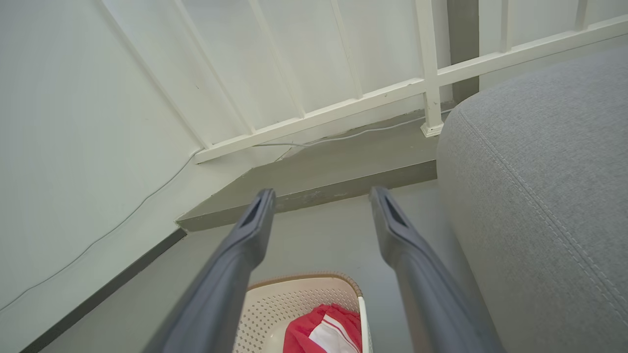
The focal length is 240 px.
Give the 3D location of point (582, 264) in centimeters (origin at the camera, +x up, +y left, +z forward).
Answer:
(-7.0, -20.7, 17.5)

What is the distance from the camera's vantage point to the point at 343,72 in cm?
92.0

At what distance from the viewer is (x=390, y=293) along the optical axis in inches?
20.15

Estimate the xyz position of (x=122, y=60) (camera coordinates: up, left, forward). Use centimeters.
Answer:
(35.5, 59.4, 71.8)

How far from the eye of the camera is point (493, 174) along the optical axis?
284 mm

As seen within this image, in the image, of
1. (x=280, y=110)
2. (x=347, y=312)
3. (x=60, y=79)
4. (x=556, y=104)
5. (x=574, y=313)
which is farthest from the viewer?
(x=280, y=110)

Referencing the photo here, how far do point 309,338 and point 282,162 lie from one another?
69.1 centimetres

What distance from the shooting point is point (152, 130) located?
816 millimetres

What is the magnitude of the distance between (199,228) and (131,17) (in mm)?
751

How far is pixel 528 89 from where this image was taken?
1.052 feet

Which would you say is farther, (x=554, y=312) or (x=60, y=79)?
(x=60, y=79)

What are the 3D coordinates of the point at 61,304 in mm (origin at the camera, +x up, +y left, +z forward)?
(-457, 891, 786)

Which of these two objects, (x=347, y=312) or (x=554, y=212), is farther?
(x=347, y=312)

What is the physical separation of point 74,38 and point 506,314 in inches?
44.18

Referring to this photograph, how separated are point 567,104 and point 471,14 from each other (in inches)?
25.71

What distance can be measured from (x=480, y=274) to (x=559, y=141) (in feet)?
0.648

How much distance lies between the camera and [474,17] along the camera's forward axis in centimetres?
73.0

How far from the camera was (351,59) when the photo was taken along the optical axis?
2.199ft

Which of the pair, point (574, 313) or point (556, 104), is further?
point (556, 104)

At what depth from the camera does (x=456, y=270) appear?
49.3 cm

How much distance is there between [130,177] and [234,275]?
969mm

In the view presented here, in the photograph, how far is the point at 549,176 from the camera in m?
0.227

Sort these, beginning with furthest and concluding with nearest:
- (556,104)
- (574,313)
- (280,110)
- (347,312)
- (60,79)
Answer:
(280,110), (60,79), (347,312), (556,104), (574,313)
